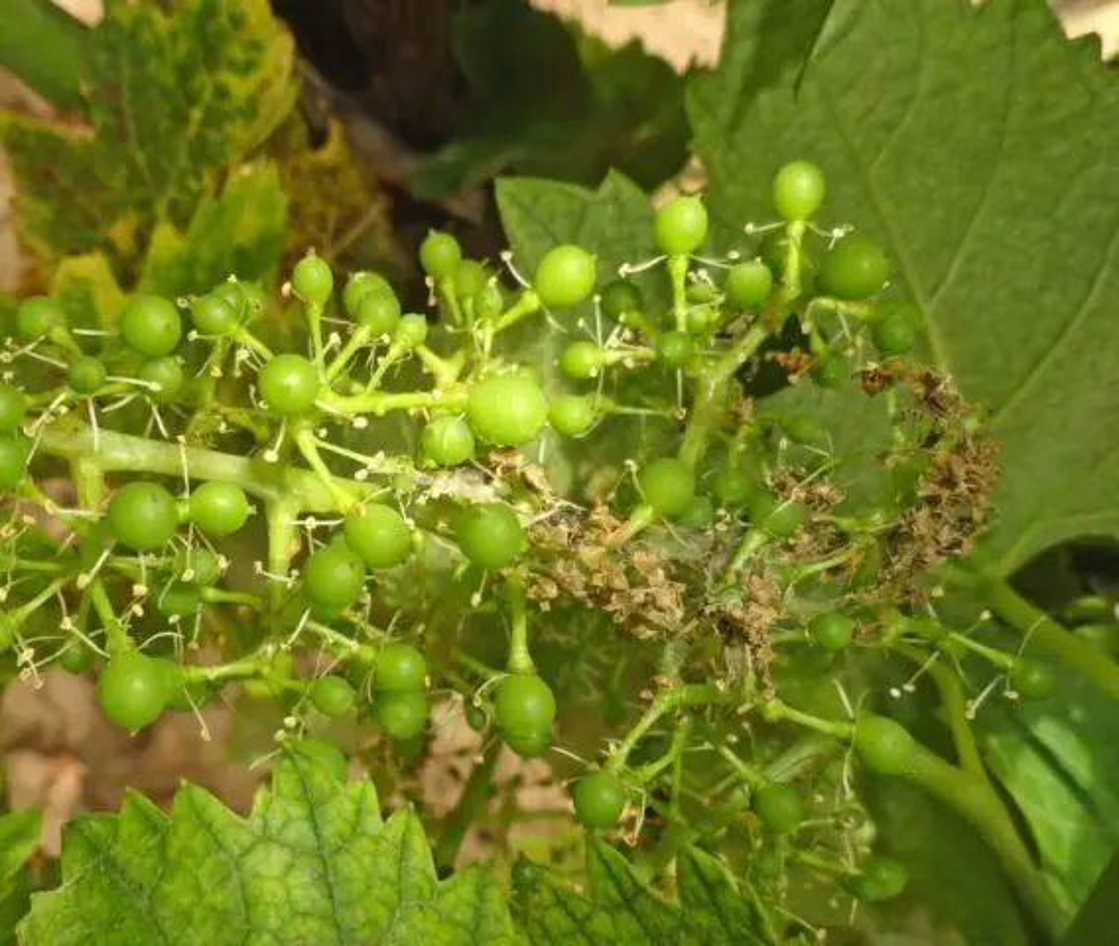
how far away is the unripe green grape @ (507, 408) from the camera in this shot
Approximately 0.192 m.
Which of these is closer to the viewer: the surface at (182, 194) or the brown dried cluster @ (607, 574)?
The brown dried cluster @ (607, 574).
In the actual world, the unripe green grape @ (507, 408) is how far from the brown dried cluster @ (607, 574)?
Approximately 0.019 m.
